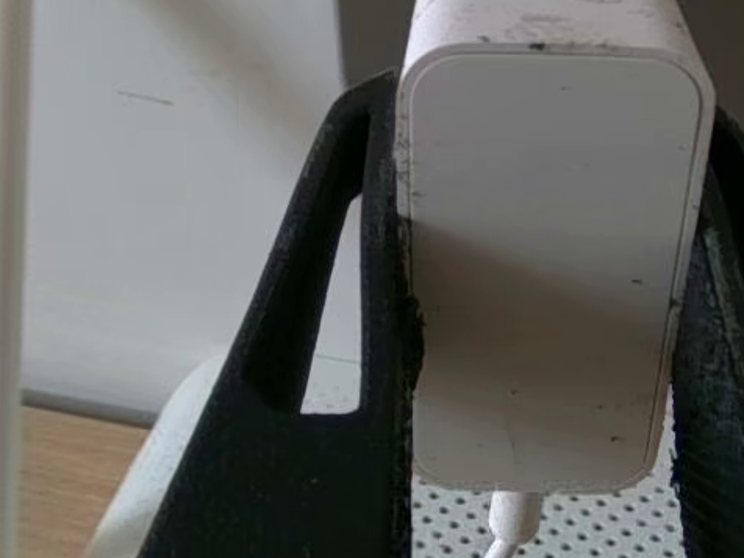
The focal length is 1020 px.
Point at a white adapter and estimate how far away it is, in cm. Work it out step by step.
Position in the image: (554, 82)
Edges: (400, 192), (700, 199)
Size in pixels = √((700 − 400)² + (199 − 192)²) = 300 px
Physical size ≈ 2.9 cm
Depth = focal length × physical size ÷ size in pixels = 1020 × 2.9 ÷ 300 = 9.9 cm
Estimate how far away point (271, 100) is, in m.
0.206
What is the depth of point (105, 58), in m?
0.210
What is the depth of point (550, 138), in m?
0.096
